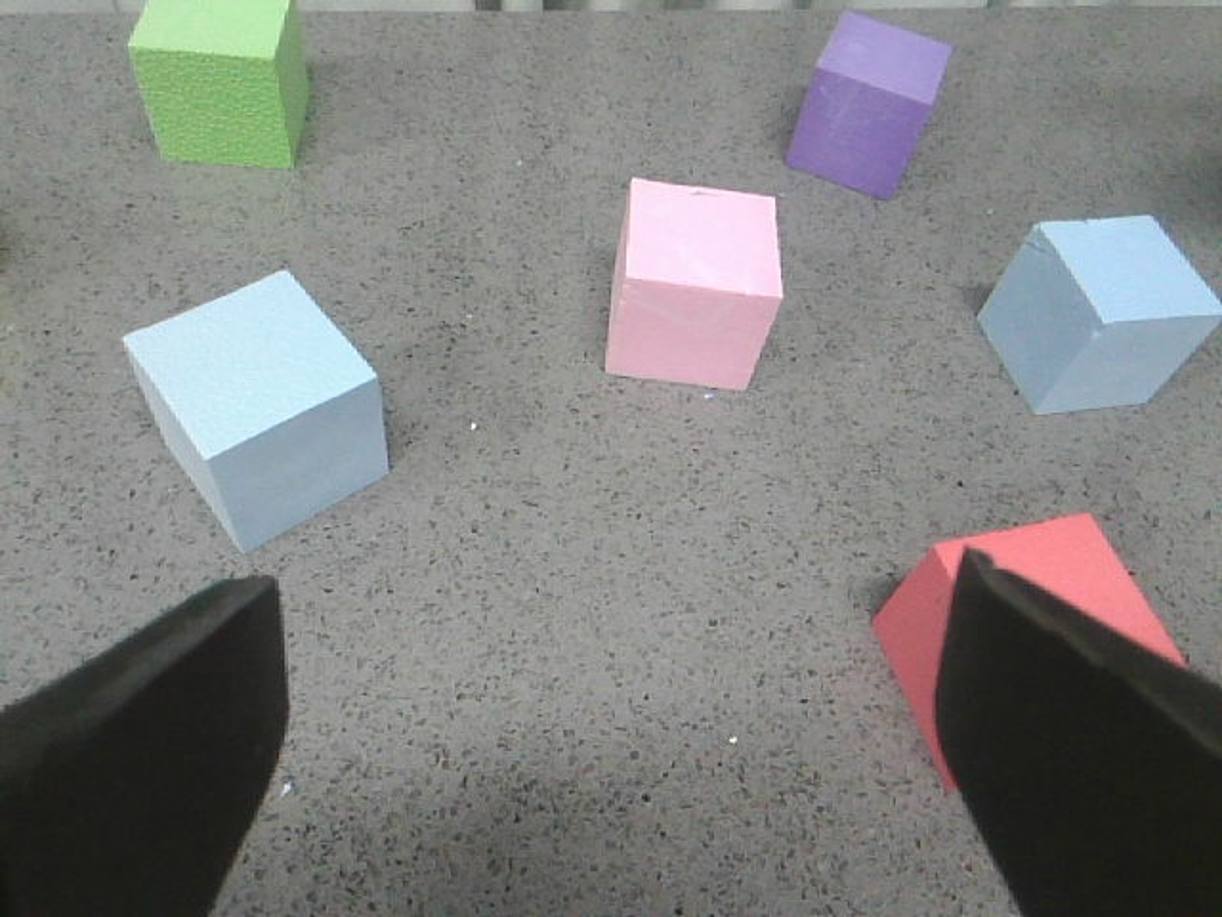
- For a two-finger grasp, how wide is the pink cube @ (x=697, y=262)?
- 6.4 cm
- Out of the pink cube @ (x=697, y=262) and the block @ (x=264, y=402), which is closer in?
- the block
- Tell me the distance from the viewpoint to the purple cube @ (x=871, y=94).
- 46.1 cm
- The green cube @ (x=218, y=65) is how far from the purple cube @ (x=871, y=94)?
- 30.2 cm
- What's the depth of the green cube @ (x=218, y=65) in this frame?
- 41.0 cm
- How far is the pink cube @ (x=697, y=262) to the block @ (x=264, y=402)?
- 16.9 cm
